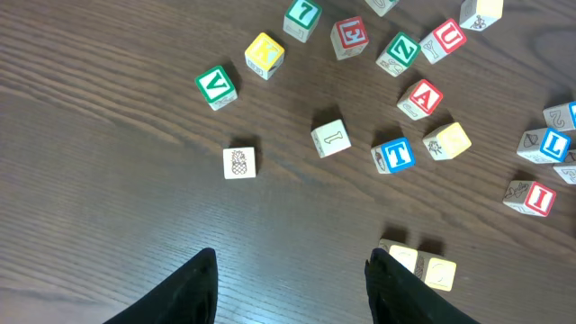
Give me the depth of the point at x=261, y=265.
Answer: 12.4 in
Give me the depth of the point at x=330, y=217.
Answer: 12.8 in
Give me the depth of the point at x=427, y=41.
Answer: 12.8 in
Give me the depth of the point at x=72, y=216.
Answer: 11.9 in
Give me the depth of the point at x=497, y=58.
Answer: 13.8 in
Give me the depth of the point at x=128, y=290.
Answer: 12.0 in
